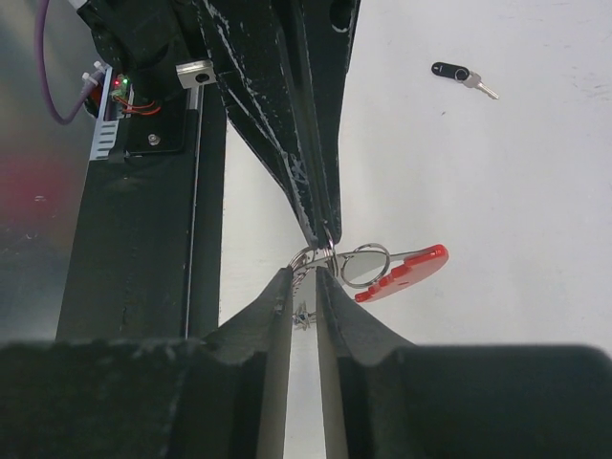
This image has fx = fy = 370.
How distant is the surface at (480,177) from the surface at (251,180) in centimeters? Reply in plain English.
26.6 cm
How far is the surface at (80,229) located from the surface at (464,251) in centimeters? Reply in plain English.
Roughly 42.3 cm in a straight line.
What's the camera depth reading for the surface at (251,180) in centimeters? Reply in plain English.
That's 43.5 cm.
